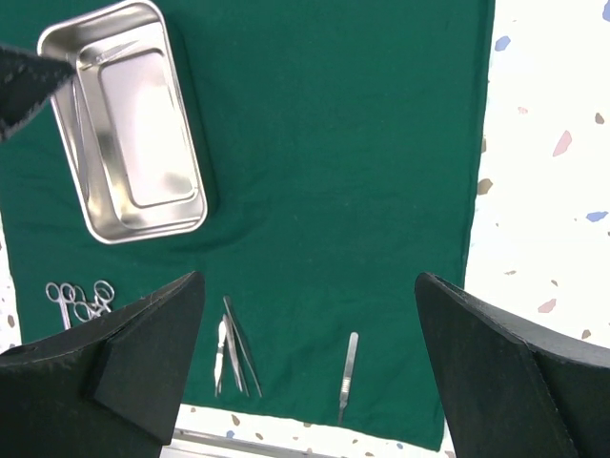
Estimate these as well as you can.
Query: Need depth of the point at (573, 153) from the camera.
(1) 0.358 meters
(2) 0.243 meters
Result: (1)
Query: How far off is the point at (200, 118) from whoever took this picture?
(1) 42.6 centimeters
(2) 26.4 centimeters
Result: (1)
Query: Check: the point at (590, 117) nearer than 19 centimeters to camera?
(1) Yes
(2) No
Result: (2)
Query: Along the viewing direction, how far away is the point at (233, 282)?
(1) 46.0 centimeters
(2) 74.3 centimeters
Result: (1)
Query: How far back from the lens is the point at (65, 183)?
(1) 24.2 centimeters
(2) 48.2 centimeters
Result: (2)
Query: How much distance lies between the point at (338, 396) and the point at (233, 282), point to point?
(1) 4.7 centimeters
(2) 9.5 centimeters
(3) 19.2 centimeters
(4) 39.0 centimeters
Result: (3)
